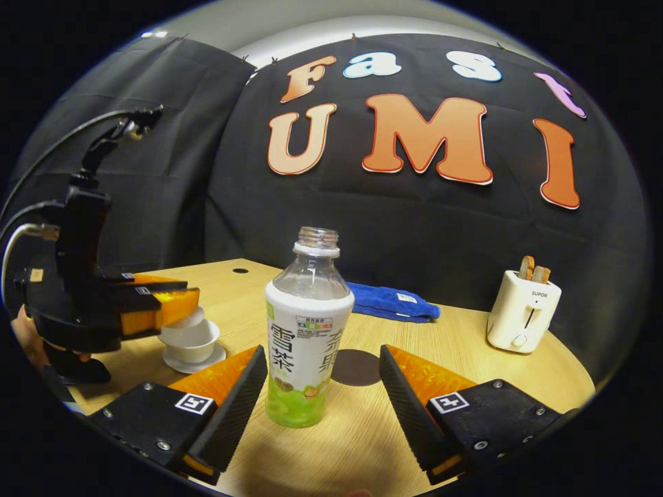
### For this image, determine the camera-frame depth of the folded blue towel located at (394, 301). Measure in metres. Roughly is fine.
~0.47 m

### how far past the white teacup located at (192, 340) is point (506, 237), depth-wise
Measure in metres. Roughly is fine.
~0.21 m

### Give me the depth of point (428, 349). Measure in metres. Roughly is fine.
~0.32 m

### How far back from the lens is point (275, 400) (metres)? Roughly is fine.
~0.13 m

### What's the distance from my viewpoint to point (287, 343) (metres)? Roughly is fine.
~0.11 m

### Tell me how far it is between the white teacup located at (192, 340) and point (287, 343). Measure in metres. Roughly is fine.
~0.17 m

